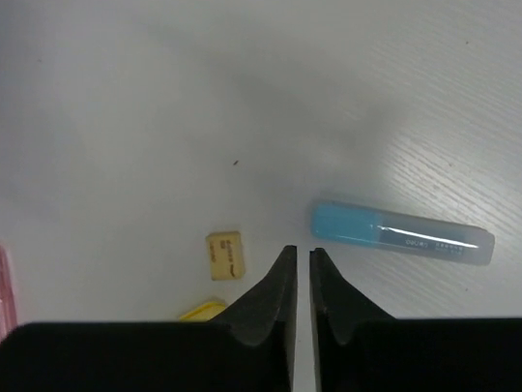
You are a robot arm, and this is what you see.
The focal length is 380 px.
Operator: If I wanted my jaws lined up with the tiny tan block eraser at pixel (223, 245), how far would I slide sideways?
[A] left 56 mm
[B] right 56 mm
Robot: A
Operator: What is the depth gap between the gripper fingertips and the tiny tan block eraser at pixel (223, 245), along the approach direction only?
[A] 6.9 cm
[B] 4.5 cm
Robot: A
